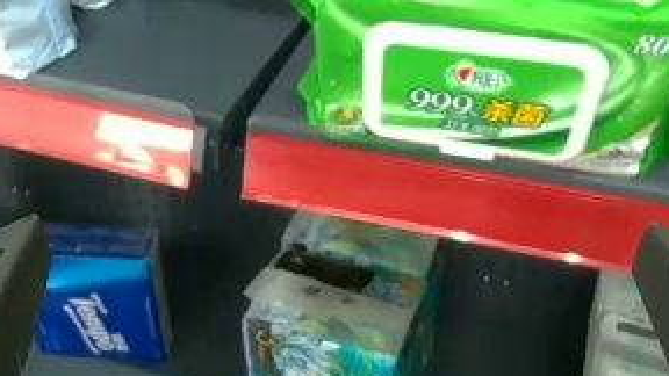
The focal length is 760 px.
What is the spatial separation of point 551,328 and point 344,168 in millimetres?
506

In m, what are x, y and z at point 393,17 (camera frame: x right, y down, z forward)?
(0.029, -0.084, 0.400)

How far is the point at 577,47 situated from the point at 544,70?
0.019 metres

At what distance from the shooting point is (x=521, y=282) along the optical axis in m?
0.879

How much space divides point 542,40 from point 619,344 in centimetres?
44.2

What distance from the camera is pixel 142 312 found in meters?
0.823

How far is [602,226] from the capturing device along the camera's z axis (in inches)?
16.99

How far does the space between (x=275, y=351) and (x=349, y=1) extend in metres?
0.368

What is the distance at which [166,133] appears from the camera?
494 millimetres

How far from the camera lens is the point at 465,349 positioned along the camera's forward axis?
861 mm

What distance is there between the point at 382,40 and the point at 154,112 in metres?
0.167

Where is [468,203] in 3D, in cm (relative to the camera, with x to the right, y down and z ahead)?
(7.7, 1.0, 44.9)

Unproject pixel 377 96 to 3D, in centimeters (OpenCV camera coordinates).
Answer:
(2.3, -4.9, 43.1)

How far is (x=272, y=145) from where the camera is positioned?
474 millimetres

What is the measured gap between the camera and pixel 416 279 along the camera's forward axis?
687 millimetres

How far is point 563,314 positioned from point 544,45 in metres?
0.561

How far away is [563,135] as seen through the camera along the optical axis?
41.5 cm

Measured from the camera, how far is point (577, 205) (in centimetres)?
43.3
